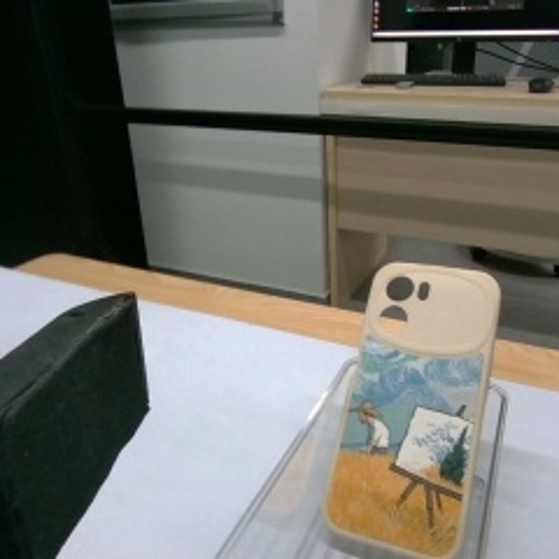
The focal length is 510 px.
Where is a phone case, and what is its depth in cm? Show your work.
Position in the image: (408, 436)
Opposite edges: (347, 400), (478, 422)
Apparent size = √((478 - 347)² + (422 - 400)²) = 133 px
Real size ≈ 7.7 cm
Distance = focal length · real size / apparent size = 510 · 7.7 / 133 = 29.5 cm
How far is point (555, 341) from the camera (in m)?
1.610
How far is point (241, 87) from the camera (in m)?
1.513
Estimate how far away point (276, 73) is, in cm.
145.5
